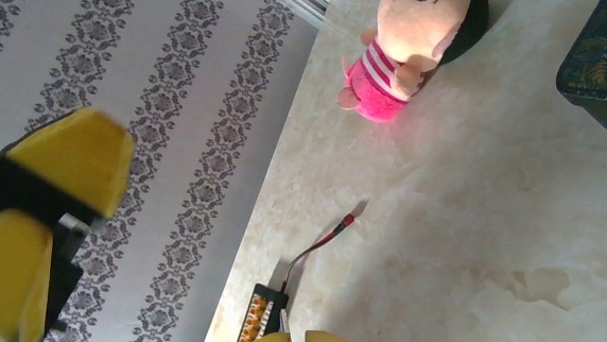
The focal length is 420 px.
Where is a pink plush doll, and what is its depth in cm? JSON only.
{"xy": [433, 12], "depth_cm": 38.0}
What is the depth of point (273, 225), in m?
0.66
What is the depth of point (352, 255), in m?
0.47
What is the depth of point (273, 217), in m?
0.67
